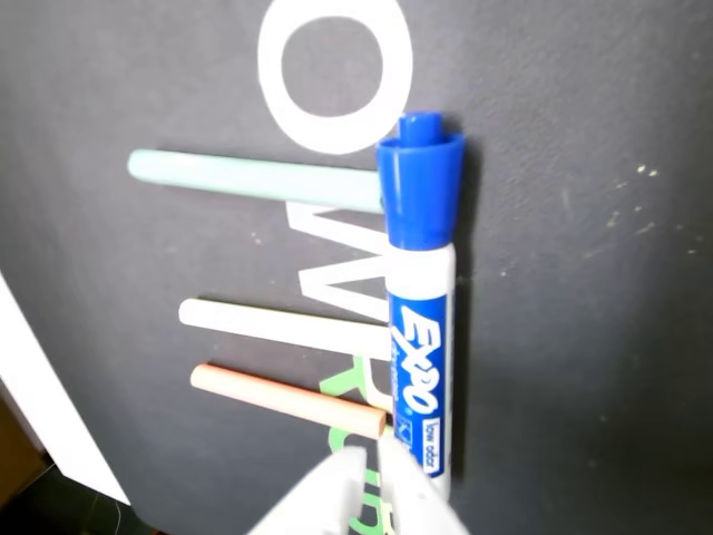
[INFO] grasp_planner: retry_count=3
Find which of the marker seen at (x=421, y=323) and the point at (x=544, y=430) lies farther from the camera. the point at (x=544, y=430)
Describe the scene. A dry-erase pen and three pale, chalk-like sticks lie on a dark surface printed with white and green lettering. The pen lies across the ends of the sticks, which are greenish, cream and orange. White gripper tips show at the bottom edge.
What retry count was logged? The logged retry count is 3.
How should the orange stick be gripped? Grip it gently around the middle, since it looks like chalk and could snap.
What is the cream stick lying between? The greenish and orange sticks
